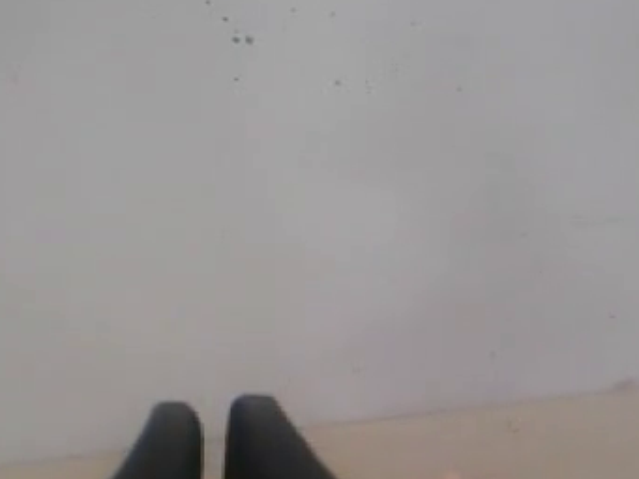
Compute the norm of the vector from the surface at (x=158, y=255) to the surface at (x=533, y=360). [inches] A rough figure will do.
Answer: Roughly 13 in.
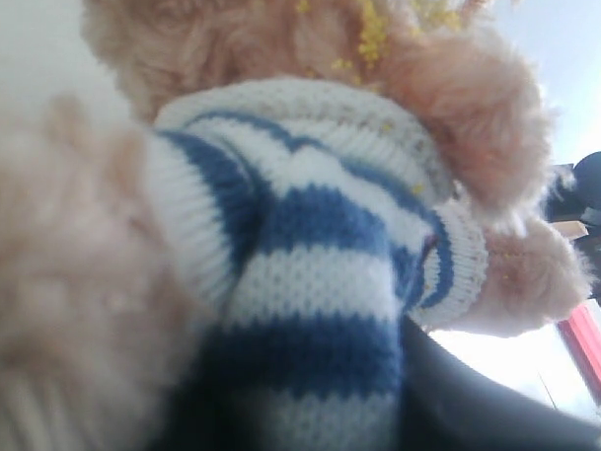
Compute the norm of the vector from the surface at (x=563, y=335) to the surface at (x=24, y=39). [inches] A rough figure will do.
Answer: Roughly 50 in.
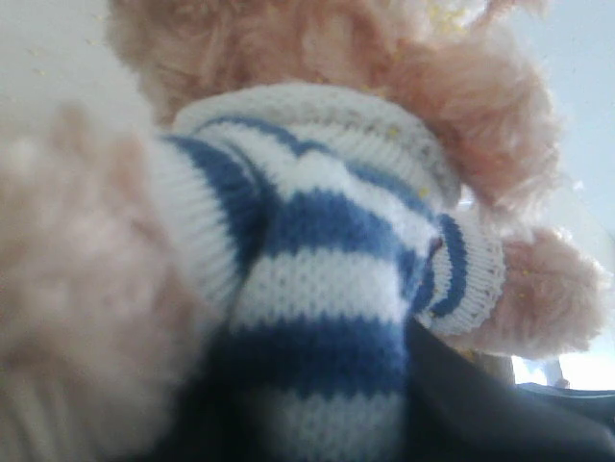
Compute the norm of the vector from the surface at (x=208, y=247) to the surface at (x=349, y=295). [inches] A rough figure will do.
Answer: Roughly 1 in.
